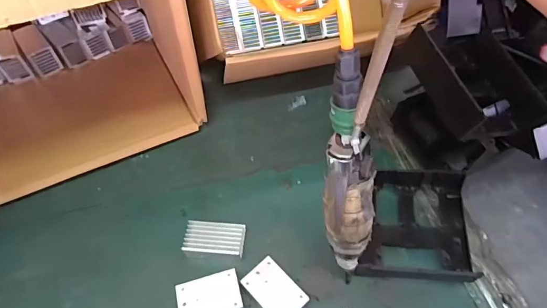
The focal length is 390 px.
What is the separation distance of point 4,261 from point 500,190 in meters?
0.62

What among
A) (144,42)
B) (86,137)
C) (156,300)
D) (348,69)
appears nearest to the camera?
(348,69)

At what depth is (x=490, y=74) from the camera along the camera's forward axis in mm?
472

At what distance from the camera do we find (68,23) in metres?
0.62

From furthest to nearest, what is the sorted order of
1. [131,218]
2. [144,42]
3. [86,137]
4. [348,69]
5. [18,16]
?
[144,42] > [86,137] > [131,218] > [18,16] > [348,69]

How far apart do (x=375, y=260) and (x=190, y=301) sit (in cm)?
21.6

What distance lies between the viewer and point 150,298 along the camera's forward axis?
44.2cm

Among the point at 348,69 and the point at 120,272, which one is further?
the point at 120,272

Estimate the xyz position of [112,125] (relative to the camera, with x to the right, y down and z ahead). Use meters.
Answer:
(-0.231, -0.040, 0.573)

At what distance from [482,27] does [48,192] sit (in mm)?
590

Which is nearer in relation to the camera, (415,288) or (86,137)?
(415,288)

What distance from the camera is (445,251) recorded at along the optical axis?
0.45 metres

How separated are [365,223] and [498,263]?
0.753 feet

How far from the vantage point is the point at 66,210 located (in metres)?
0.50

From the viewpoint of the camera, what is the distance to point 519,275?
0.44m

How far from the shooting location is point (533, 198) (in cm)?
50.9

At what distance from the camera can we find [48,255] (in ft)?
1.53

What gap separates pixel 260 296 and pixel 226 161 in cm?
20.1

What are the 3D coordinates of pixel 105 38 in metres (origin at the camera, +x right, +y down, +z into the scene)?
(-0.260, -0.179, 0.621)

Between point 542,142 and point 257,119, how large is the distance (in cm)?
36.1

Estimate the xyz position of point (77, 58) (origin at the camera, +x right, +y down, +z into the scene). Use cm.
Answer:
(-30.0, -14.6, 61.6)

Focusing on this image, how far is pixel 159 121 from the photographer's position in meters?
0.57

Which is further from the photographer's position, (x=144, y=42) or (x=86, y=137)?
(x=144, y=42)
